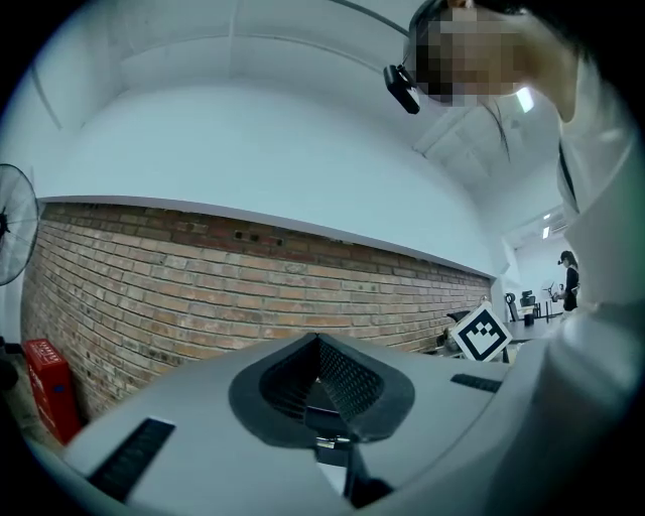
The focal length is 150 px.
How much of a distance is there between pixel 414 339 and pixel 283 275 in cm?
93.5

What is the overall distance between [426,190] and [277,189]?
1.378 meters

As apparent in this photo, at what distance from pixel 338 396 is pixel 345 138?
4.459 ft

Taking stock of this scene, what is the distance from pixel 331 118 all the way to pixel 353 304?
146.2 cm

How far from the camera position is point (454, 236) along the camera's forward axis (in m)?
1.197

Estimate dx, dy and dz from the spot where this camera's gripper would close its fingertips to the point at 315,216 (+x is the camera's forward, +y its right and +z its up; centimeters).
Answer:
(56.8, -4.0, 24.6)

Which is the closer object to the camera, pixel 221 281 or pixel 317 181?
pixel 221 281

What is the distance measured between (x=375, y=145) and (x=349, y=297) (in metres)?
1.288

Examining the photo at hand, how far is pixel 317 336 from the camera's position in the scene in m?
0.101

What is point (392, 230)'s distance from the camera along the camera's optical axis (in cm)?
84.5

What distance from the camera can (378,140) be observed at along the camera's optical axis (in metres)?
1.175

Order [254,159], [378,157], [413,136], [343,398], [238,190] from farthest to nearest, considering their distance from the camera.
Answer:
[413,136], [378,157], [254,159], [238,190], [343,398]

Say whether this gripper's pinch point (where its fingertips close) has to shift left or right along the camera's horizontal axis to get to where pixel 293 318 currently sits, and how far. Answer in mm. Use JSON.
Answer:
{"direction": "left", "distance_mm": 138}

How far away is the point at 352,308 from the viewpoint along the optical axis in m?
0.763

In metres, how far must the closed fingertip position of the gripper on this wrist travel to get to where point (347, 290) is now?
0.693

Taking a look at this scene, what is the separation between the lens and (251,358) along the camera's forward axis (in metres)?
0.069

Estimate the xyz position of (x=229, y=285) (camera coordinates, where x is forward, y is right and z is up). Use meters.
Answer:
(0.592, -0.405, -0.120)

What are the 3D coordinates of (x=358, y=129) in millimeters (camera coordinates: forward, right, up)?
(1110, 319, 1163)

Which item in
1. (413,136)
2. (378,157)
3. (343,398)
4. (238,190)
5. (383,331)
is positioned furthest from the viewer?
(413,136)

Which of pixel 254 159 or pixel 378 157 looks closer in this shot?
pixel 254 159

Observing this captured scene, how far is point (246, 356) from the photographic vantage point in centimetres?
7.0

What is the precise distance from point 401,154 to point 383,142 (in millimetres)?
234

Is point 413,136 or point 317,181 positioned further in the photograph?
point 413,136

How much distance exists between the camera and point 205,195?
520mm

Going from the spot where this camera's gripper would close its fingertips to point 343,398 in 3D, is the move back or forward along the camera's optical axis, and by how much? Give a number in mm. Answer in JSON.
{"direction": "back", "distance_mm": 35}

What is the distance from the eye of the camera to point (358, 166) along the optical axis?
914 millimetres

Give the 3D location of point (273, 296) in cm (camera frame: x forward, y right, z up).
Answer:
(64.7, -21.9, -17.2)
